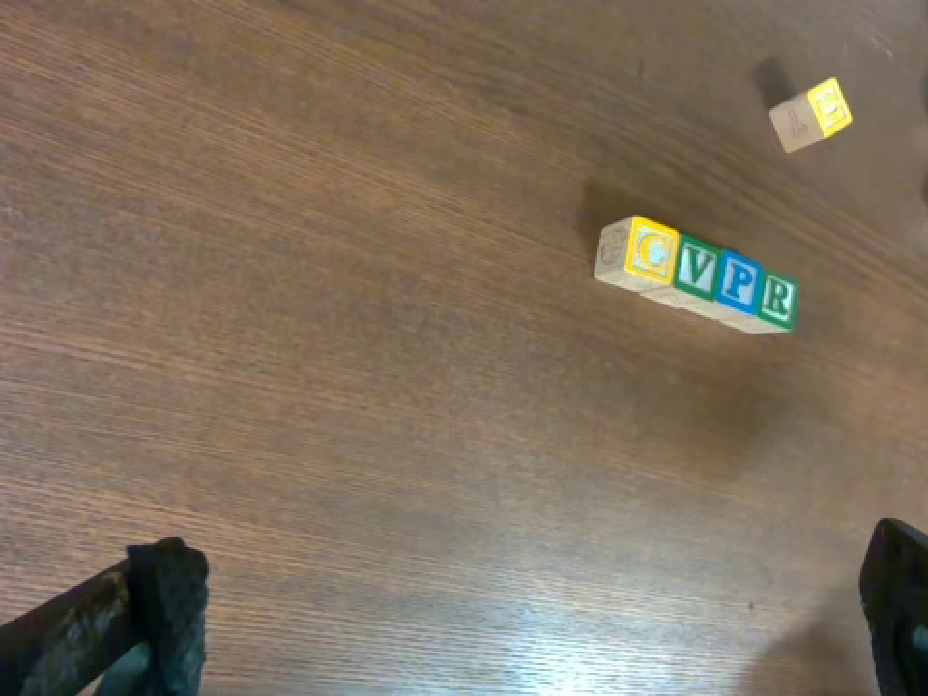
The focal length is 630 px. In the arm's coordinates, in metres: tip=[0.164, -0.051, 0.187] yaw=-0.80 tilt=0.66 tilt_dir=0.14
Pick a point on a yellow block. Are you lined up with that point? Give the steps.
Yellow block: pixel (826, 97)
Where the gripper would land if lowered vertically: (321, 450)
Gap right in the picture: about 0.293 m
Gap up in the picture: about 0.209 m
Picture right, in the arm's axes = (cos(yaw), sin(yaw)) = (cos(-0.80), sin(-0.80)) = (0.697, -0.717)
Picture up, in the arm's axes = (-sin(yaw), cos(yaw)) = (0.717, 0.697)
Move = gap right * picture right + gap up * picture up = 0.293 * (0.697, -0.717) + 0.209 * (0.717, 0.697) = (0.354, -0.064) m
Goal = tip + move = (0.164, -0.051) + (0.354, -0.064) = (0.518, -0.115) m
Distance to move = sqrt(0.354^2 + (-0.064)^2) = 0.360 m
Lined up (within 0.02 m)? 0.360 >= 0.02, so no
